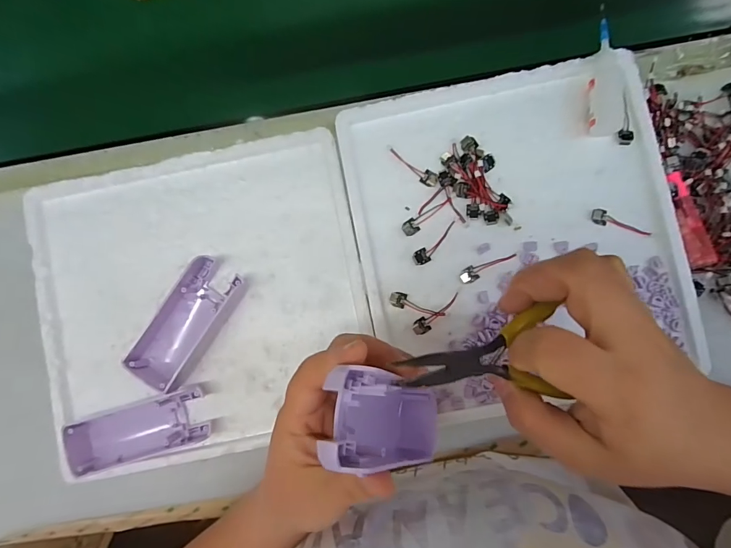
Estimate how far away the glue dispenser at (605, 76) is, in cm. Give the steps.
Opposite edges: (604, 15), (603, 137)
Physical size ≈ 9.9 cm
Apparent size = √((604 − 603)² + (137 − 15)²) = 122 px
Focal length ≈ 400 px
Depth = focal length × physical size ÷ apparent size = 400 × 9.9 ÷ 122 = 32.5 cm
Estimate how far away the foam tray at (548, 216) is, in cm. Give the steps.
Opposite edges: (627, 51), (705, 371)
Physical size ≈ 26.8 cm
Apparent size = √((705 − 627)² + (371 − 51)²) = 329 px
Depth = focal length × physical size ÷ apparent size = 400 × 26.8 ÷ 329 = 32.6 cm
